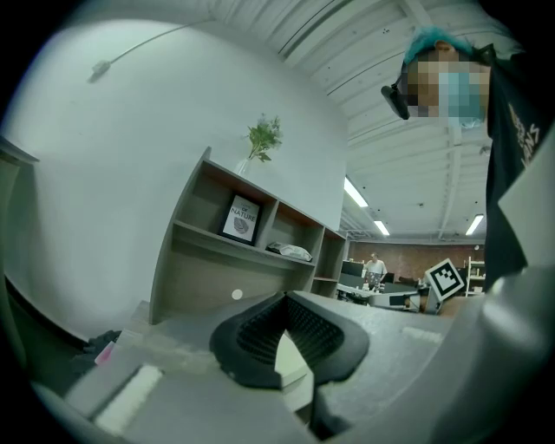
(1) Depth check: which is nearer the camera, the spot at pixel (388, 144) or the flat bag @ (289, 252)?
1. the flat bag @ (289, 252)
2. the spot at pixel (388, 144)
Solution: 1
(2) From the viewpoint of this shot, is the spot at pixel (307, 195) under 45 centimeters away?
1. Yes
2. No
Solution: 2
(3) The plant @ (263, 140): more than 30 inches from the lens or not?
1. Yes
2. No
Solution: 2
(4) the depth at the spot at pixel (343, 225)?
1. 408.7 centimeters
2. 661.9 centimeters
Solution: 1
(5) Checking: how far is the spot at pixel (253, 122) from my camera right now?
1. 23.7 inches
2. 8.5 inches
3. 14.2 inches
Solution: 1
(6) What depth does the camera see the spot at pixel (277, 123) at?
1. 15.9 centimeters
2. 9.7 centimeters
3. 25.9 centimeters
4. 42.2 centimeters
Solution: 4
